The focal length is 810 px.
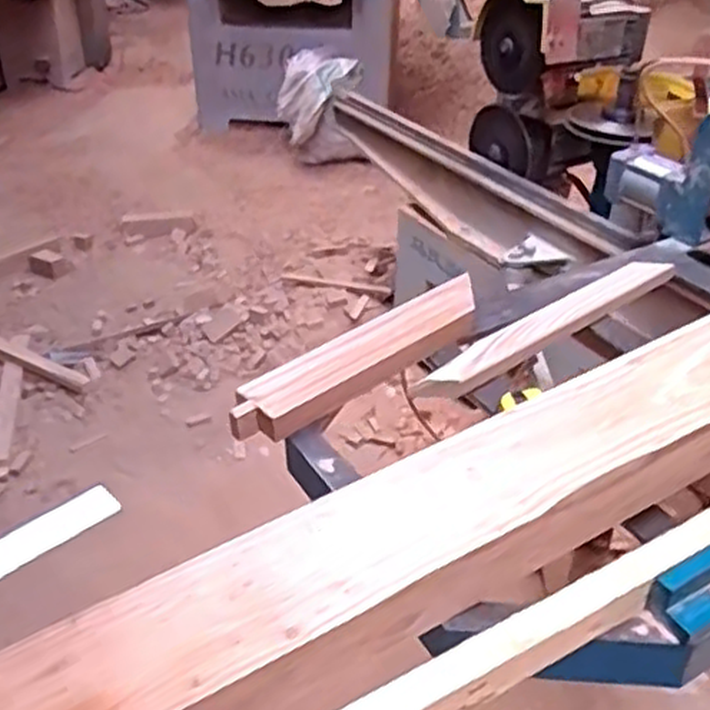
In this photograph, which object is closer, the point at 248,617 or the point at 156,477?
the point at 248,617

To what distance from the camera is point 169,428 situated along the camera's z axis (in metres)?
2.318

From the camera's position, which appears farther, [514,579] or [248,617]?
[514,579]

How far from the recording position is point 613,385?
35.50 inches

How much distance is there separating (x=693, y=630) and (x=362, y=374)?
0.488 m

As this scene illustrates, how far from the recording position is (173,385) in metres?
2.541

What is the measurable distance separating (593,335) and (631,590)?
21.23 inches

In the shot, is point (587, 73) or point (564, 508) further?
point (587, 73)

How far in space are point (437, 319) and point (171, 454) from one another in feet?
4.330

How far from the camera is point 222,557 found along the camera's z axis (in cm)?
75.7

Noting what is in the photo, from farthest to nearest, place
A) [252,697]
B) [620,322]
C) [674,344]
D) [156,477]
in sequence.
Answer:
[156,477] > [620,322] > [674,344] > [252,697]

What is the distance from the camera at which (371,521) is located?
0.774m

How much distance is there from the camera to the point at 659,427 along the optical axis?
0.844 meters

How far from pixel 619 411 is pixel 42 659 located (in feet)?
2.004

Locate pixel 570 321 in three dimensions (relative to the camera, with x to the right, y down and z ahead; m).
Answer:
(0.313, -0.049, 1.178)

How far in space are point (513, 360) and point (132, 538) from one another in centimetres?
130.6

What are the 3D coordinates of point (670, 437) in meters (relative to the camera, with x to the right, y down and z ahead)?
(0.324, 0.085, 0.831)

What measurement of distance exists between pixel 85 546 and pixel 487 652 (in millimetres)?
1571

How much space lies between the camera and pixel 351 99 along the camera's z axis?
2.540 metres

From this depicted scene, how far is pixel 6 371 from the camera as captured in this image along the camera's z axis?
2.616 metres

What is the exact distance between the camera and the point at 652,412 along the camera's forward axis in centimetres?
86.2

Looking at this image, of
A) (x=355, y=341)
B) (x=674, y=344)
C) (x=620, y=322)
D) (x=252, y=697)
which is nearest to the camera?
(x=252, y=697)

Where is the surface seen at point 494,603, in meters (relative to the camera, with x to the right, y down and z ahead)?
(0.137, 0.244, 0.794)
